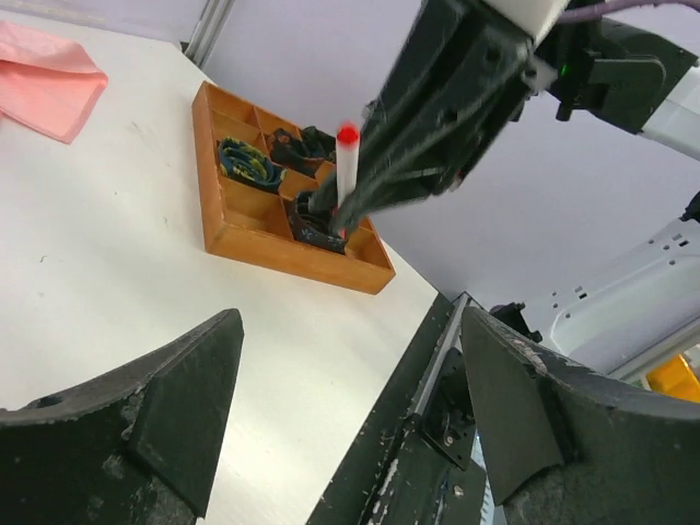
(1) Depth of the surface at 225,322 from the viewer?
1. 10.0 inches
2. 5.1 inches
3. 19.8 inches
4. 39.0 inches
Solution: 2.
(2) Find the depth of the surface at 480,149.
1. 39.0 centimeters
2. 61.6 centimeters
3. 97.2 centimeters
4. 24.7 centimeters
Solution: 4.
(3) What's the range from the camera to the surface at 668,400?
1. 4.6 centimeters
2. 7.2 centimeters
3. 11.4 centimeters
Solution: 2.
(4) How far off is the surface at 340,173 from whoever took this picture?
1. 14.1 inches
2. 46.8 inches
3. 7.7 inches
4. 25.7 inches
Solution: 3.
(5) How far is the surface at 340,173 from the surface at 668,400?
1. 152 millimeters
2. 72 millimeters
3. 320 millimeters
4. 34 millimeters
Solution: 1.
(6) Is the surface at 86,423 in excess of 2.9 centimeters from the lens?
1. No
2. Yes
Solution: 2.
